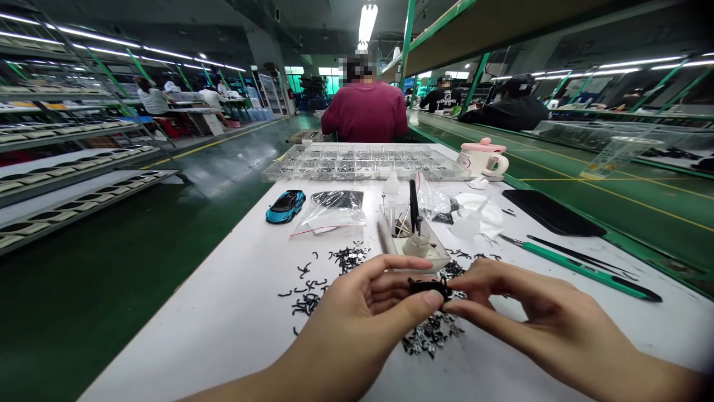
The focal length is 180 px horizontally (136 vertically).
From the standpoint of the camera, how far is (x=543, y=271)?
237 millimetres

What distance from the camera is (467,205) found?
0.302 meters

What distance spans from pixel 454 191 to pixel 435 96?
2910 millimetres

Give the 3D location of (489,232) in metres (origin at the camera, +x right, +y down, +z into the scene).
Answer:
(0.206, 0.068, 0.289)

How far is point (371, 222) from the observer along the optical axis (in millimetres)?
313

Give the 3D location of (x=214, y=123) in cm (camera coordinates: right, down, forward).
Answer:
(-292.0, -200.9, 345.9)

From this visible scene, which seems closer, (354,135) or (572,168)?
(572,168)

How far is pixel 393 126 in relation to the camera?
3.559 ft

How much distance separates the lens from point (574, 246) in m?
0.275

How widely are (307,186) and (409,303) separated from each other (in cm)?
37.1

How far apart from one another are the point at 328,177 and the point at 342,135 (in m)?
0.853

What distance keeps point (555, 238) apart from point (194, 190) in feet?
8.576

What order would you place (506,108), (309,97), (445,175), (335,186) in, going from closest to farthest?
1. (335,186)
2. (445,175)
3. (506,108)
4. (309,97)

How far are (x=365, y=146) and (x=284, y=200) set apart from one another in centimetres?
45.8

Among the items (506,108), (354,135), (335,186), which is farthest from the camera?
(506,108)

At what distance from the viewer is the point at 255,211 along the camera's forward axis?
0.329 metres

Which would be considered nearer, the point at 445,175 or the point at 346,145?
the point at 445,175

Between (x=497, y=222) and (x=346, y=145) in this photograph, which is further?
(x=346, y=145)

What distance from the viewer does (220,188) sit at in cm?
179.8

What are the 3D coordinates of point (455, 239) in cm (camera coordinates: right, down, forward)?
(14.5, 8.1, 28.1)

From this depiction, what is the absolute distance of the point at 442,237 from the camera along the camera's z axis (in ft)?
0.936

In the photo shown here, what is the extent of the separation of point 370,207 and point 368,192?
0.069 meters

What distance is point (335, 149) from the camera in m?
0.643
